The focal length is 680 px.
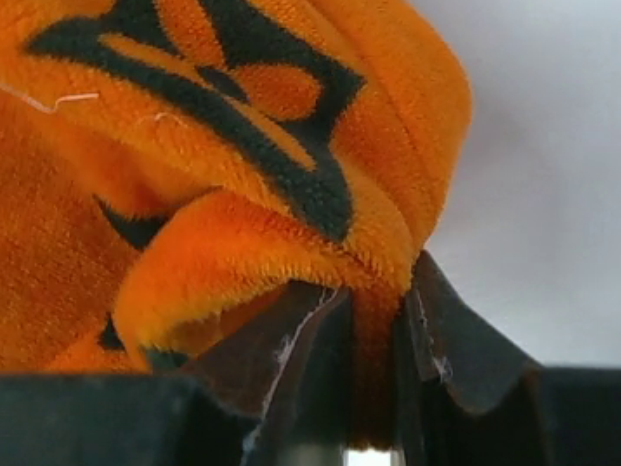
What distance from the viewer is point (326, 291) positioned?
0.373 feet

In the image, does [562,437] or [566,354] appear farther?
[566,354]

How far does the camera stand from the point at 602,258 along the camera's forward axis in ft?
0.835

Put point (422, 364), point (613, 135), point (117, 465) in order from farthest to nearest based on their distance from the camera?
point (613, 135) > point (422, 364) > point (117, 465)

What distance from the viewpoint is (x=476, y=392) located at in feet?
0.233

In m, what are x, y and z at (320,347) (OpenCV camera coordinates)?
(0.001, 0.015, 0.091)

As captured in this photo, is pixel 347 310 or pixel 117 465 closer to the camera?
pixel 117 465

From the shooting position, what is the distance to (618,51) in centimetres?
25.4

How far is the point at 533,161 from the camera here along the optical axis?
26.4cm

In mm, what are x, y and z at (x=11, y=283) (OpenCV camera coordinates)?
(-101, 17, 244)

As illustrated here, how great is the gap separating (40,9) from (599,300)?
8.42 inches

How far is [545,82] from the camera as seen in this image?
0.263 m

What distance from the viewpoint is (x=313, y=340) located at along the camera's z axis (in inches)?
3.59

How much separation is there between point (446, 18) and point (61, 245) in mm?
174

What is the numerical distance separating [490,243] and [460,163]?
0.035 m

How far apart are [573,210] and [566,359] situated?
58 mm

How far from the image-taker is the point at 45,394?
0.114 feet
